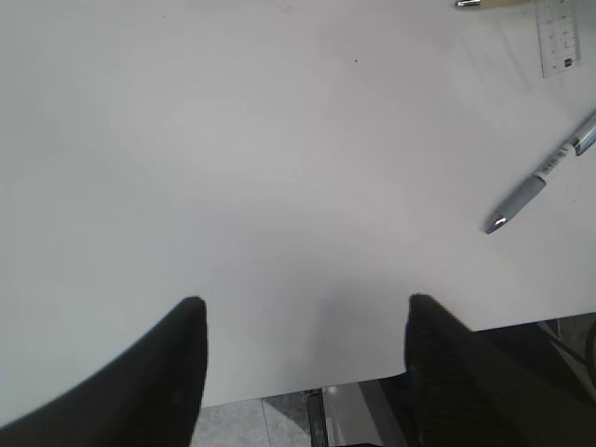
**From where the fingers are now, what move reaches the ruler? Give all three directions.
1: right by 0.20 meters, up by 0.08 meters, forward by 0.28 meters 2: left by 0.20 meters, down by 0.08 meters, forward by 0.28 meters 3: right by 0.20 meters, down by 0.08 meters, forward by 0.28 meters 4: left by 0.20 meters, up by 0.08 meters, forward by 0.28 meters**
1

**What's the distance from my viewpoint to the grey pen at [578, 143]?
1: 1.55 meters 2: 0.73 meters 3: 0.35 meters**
3

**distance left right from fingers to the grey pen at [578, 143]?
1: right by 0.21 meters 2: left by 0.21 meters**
1

